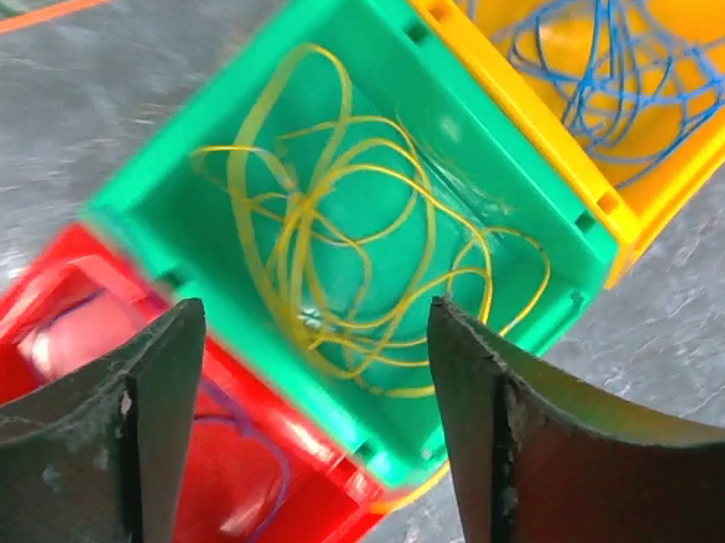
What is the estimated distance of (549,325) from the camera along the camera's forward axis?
0.254m

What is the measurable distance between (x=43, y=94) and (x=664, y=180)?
27.0 centimetres

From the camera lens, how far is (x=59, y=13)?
225mm

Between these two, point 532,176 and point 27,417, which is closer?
point 27,417

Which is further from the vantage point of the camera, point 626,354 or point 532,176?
point 626,354

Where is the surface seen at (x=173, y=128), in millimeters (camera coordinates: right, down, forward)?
(-58, -44, 171)

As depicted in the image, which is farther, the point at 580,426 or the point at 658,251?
the point at 658,251

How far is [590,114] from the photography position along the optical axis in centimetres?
28.0

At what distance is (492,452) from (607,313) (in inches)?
9.13

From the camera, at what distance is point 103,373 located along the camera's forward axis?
95mm

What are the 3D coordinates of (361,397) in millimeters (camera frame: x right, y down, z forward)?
(-1, 54, 248)

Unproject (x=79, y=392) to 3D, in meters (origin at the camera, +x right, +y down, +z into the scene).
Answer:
(-0.044, 0.019, 0.087)

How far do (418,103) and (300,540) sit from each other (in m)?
0.191

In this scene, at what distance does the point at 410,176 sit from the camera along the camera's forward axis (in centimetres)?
26.7

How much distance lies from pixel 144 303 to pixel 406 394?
0.449 ft

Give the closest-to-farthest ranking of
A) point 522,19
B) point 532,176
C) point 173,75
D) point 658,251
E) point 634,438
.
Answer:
point 634,438
point 532,176
point 173,75
point 522,19
point 658,251

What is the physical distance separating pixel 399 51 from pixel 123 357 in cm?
13.6

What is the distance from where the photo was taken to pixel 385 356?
0.279 meters

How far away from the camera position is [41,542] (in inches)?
2.51

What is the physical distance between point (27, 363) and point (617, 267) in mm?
251

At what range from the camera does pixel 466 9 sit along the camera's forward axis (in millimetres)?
261

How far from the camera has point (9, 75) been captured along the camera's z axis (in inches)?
8.93

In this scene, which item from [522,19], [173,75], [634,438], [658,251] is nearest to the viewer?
[634,438]
